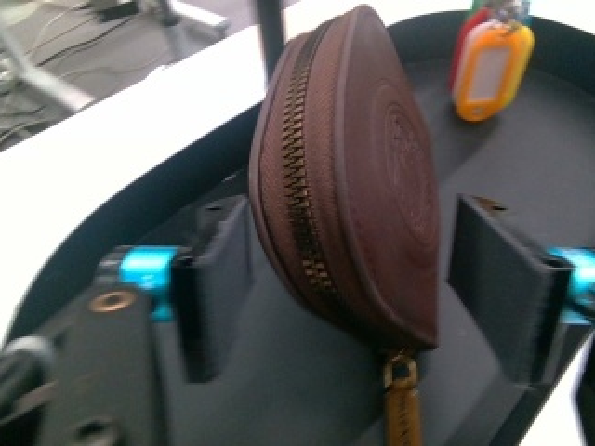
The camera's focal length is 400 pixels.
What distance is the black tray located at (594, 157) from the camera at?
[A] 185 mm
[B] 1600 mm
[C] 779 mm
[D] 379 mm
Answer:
[A]
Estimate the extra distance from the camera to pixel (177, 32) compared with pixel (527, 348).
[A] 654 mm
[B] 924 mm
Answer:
[B]
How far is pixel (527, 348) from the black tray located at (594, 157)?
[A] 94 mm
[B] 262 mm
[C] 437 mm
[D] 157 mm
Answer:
[D]
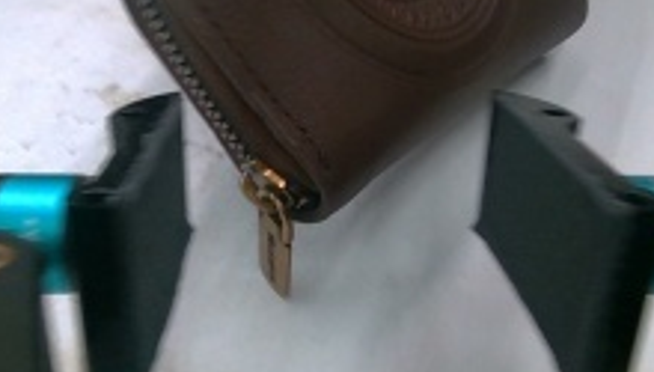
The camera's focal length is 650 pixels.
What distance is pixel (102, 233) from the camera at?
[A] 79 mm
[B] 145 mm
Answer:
[A]
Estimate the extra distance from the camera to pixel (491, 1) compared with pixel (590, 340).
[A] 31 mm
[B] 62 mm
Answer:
[B]
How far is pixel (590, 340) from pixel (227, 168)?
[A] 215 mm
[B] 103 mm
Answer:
[B]
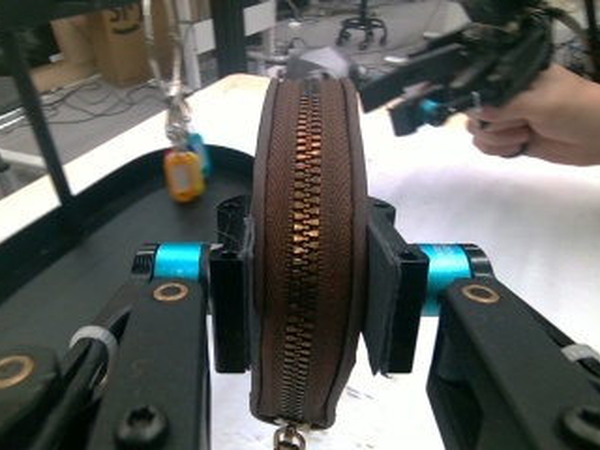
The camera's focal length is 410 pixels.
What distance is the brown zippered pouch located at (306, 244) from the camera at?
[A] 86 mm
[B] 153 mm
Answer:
[A]
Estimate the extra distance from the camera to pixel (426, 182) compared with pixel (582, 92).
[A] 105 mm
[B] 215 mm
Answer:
[A]
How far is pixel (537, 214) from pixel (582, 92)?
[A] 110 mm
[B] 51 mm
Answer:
[A]
